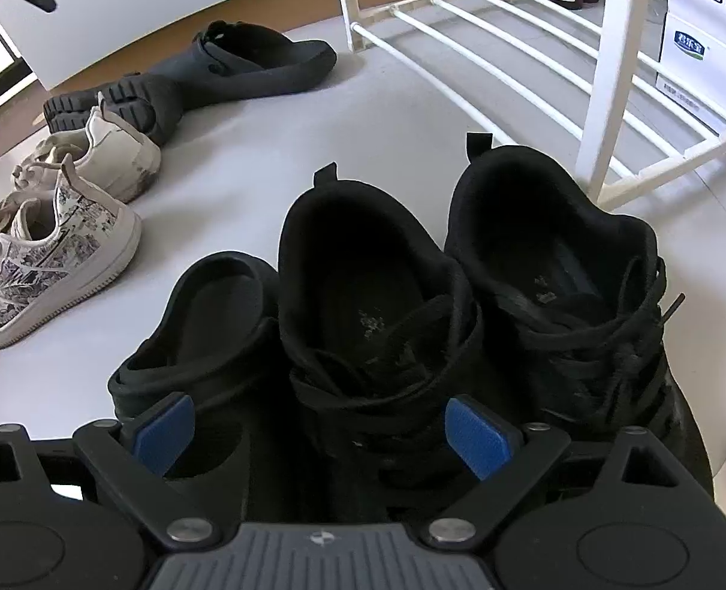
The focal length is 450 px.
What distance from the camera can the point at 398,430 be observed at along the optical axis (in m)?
0.166

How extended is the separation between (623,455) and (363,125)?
390mm

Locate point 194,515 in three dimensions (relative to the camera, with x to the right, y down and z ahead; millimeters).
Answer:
(-25, 33, 57)

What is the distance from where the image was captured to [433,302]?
7.32 inches

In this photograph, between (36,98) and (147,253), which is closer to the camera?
(147,253)

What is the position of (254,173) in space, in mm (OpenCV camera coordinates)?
(-102, -116, 404)

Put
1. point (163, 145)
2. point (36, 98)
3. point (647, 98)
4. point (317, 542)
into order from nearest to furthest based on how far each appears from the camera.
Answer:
point (317, 542)
point (647, 98)
point (163, 145)
point (36, 98)

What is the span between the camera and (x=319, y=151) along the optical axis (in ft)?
1.305

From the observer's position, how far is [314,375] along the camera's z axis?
177mm

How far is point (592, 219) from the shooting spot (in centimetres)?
21.7

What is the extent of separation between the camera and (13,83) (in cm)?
86.2

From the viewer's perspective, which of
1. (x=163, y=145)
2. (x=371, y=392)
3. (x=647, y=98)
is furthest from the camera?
(x=163, y=145)

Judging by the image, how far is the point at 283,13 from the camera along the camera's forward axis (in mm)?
562

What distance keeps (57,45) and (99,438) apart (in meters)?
0.693

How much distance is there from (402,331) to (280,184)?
0.785ft

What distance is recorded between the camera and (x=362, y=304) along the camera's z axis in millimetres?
269

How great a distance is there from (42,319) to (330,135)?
0.346m

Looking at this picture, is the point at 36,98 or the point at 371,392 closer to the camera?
the point at 371,392

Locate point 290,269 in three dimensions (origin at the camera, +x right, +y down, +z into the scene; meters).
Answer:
(-0.039, -0.014, 0.236)

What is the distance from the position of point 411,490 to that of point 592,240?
0.530 ft

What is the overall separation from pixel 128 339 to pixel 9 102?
111.3 cm

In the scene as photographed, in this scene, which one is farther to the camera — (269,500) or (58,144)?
(58,144)

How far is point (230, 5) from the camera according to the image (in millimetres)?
528
